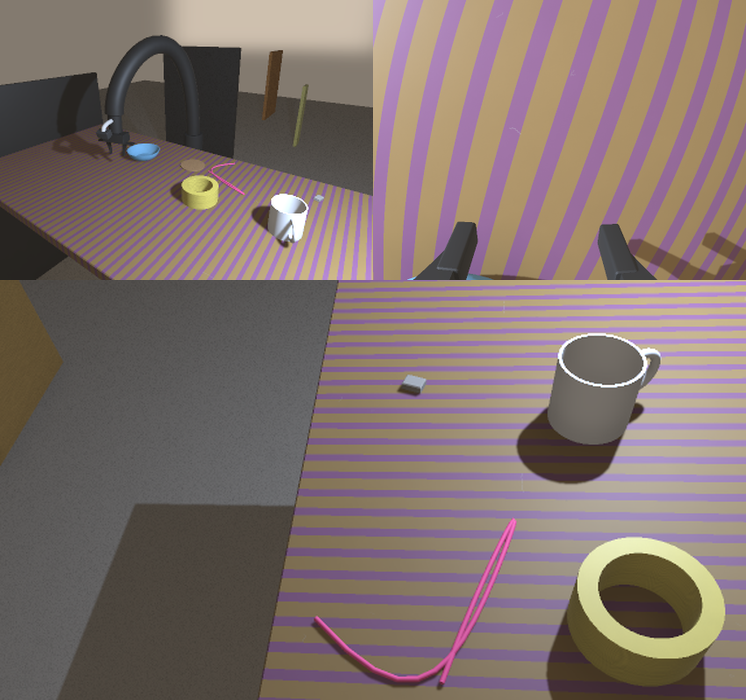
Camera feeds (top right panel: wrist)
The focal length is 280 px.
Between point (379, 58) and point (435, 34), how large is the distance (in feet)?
0.120

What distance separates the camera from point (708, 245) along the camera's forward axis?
18.2cm

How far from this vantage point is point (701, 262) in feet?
0.609

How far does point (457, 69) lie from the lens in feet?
0.456

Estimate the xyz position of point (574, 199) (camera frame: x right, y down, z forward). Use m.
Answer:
(0.009, 0.034, 0.162)

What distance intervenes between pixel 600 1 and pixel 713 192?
139 mm

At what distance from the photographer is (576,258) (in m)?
0.174

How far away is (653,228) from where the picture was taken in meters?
0.173

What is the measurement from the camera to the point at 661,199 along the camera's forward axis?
168 millimetres

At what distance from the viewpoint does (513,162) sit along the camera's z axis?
15.4 centimetres

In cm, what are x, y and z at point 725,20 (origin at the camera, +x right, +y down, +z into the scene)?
(10.2, -7.3, 14.3)

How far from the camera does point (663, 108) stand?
0.503 feet

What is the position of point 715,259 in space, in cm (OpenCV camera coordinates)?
(12.5, 9.2, 18.7)

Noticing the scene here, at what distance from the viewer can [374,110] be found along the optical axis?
0.139 metres

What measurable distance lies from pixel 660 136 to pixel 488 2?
12.0 centimetres
